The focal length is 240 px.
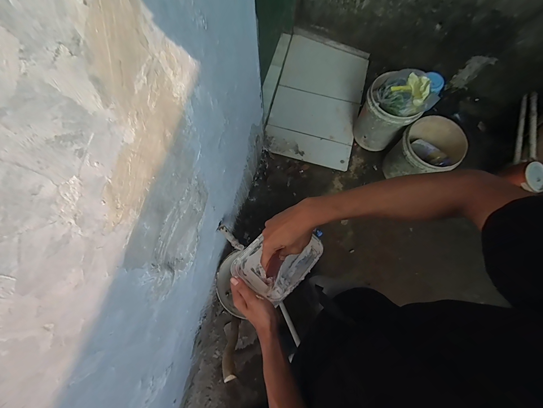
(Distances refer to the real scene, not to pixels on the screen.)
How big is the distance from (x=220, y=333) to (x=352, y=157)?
144.5 centimetres

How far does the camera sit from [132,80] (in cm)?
34.5

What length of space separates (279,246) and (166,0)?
42.1 centimetres

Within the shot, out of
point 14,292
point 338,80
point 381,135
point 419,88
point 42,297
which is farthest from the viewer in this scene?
point 338,80

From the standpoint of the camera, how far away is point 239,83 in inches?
32.70

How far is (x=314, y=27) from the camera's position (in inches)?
75.92

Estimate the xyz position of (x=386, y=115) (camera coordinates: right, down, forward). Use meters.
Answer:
(0.645, -0.497, 1.372)

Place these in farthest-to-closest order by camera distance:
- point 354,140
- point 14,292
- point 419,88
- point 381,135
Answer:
point 354,140 → point 381,135 → point 419,88 → point 14,292

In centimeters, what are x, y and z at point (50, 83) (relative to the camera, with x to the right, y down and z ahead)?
(-21.7, -11.8, 24.0)

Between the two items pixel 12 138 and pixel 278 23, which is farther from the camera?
pixel 278 23

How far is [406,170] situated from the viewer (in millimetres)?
1469

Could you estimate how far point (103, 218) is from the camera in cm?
35.3

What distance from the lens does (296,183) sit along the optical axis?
1.718m

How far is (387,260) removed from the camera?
157.0 centimetres

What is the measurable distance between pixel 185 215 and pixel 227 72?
424 millimetres

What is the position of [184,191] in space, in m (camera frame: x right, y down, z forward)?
(-0.217, -0.030, 0.606)

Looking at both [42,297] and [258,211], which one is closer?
[42,297]

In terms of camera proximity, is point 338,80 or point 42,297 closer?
point 42,297

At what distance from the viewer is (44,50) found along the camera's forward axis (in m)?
0.227

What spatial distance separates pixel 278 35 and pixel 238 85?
1455mm

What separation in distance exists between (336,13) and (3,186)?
86.33 inches

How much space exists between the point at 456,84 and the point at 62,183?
2.557 m

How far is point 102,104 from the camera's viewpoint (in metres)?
0.306
